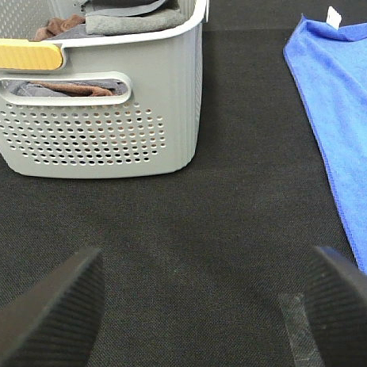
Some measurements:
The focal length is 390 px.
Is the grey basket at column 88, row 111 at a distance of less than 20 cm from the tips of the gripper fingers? Nope.
